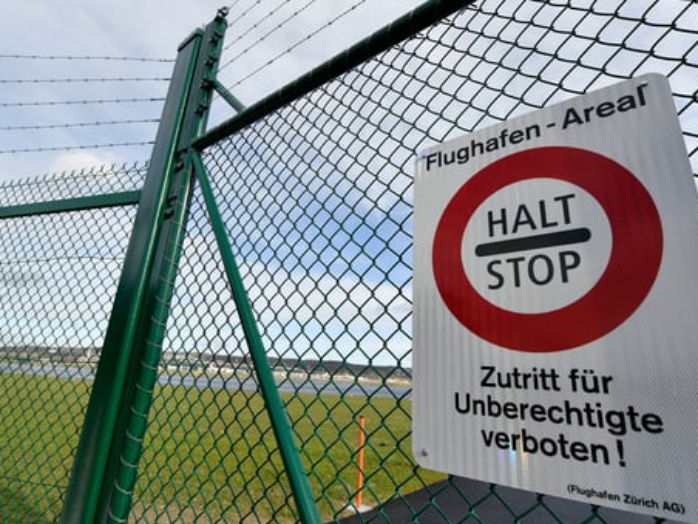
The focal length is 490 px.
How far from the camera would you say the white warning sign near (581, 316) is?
32.2 in

